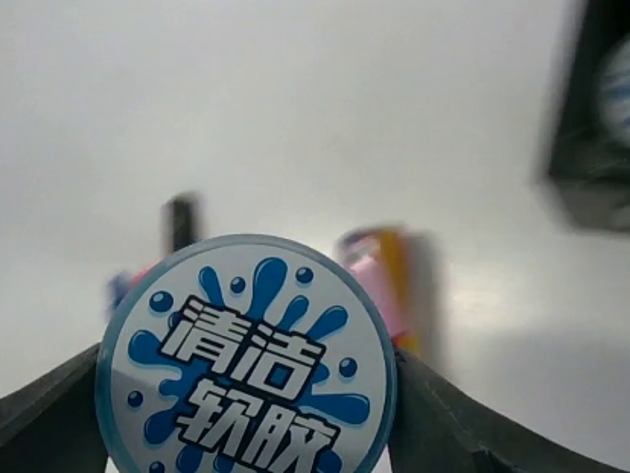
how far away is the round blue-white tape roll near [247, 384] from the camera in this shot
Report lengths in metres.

around 0.120 m

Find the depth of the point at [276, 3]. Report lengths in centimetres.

around 46.7 cm

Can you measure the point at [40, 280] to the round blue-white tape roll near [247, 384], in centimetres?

around 48.5 cm

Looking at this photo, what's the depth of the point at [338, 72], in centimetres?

around 43.4 cm

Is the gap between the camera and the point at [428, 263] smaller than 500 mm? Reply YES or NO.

YES

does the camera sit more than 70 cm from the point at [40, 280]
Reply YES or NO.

NO

